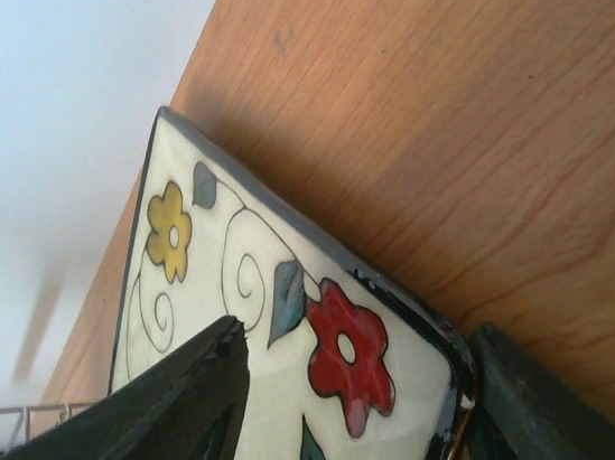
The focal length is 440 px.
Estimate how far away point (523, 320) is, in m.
0.09
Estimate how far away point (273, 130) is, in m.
0.16
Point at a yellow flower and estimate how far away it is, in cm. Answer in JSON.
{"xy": [170, 235], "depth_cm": 20.3}
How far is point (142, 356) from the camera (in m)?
0.23
